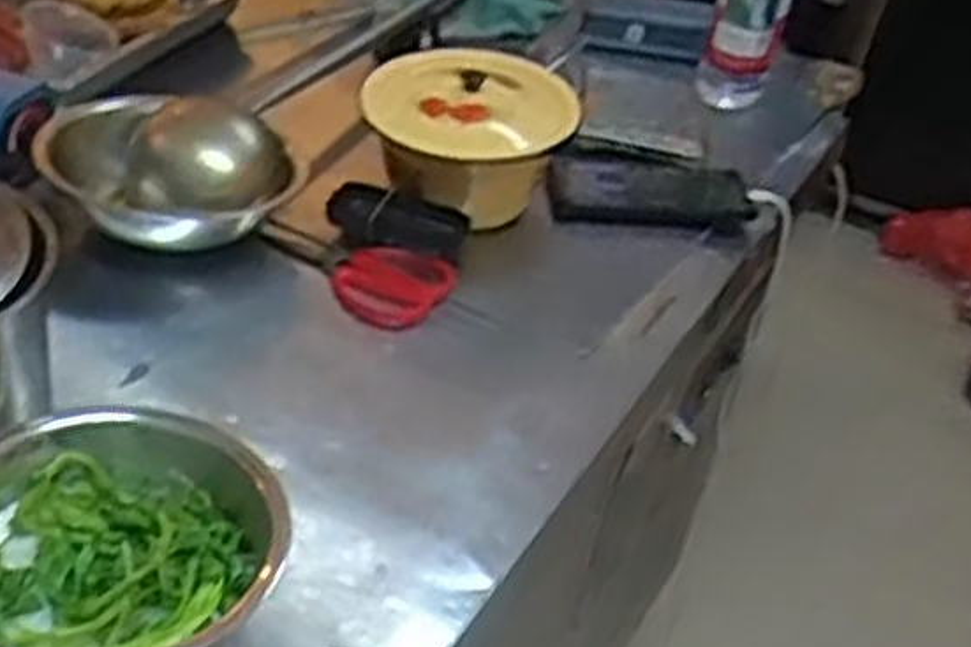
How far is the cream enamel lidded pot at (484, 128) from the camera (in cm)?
106.4
